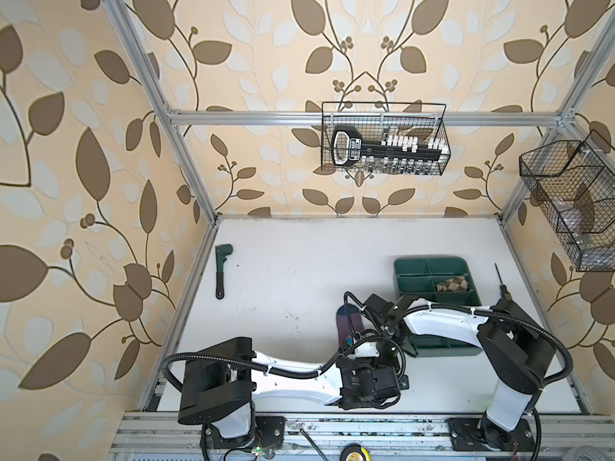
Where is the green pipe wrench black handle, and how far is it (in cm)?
(220, 250), 110.4 cm
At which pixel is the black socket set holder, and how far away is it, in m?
(348, 148), 0.851 m
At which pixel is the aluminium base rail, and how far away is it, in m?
(312, 444), 0.735 m
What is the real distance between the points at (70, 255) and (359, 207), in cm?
89.1
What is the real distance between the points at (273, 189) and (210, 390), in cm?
83.0
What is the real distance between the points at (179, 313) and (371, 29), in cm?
100.7
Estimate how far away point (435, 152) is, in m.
0.836
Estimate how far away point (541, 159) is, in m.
0.863
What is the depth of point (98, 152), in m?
0.705
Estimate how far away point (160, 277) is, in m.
0.931
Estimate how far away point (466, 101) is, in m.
0.905
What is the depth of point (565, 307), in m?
0.936
